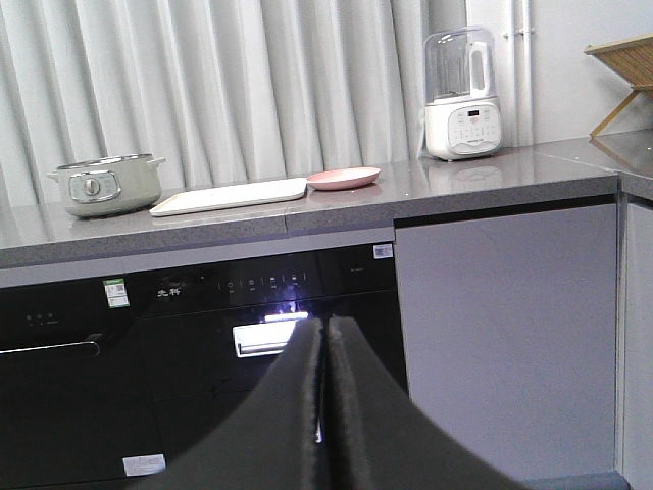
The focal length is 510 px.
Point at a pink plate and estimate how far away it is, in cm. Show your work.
Location: (341, 179)
Edges: (307, 183), (377, 174)
Apparent span = √((377 - 307)² + (183 - 174)²) = 71 px
True span ≈ 18.0 cm
Distance from the camera = focal length × true span / apparent span = 510 × 18.0 / 71 = 129.3 cm
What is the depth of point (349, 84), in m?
1.62
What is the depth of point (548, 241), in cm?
108.4
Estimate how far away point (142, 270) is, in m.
1.11
